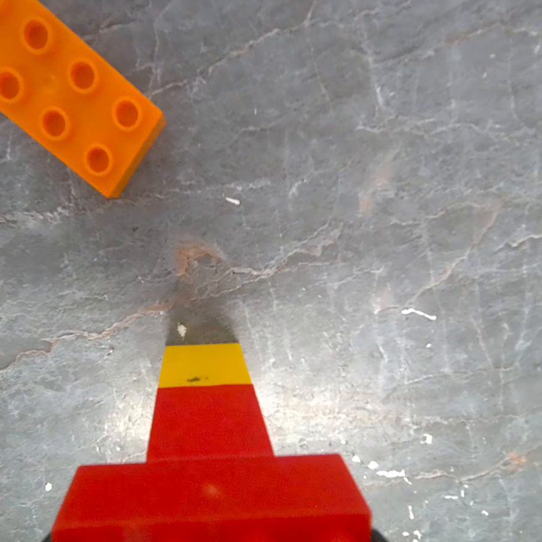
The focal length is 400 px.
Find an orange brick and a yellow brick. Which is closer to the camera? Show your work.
Orange brick: at (47, 74), depth ~ 12.4 cm
Yellow brick: at (204, 367), depth ~ 15.0 cm
Depths: 12.4 < 15.0
Closer: orange brick
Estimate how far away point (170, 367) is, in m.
0.151
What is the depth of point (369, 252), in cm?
16.3
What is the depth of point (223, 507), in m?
0.084
